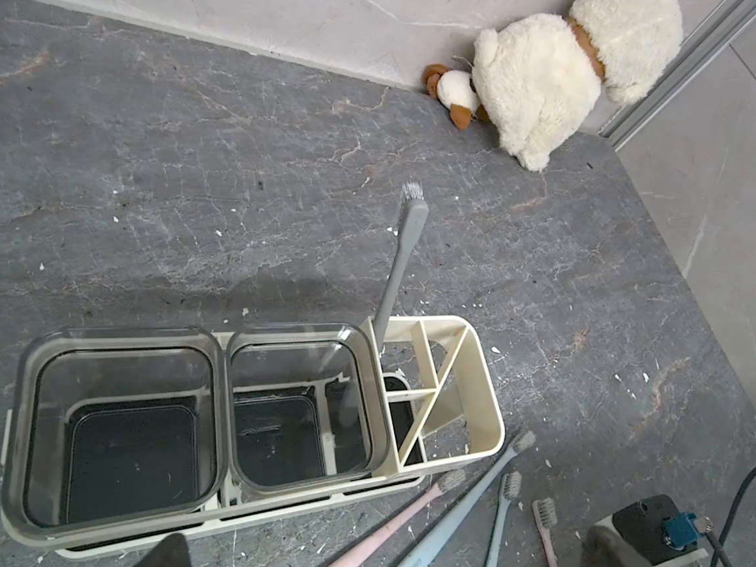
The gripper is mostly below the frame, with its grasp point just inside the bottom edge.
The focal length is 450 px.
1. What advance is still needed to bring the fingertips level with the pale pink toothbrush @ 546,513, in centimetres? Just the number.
20
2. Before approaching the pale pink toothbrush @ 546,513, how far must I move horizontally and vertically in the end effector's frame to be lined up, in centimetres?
right by 13; down by 22
